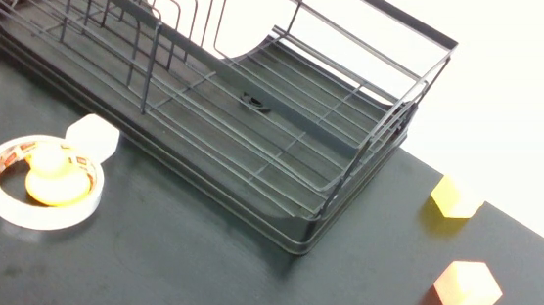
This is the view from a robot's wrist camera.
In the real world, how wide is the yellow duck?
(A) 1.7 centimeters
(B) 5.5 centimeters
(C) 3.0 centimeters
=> B
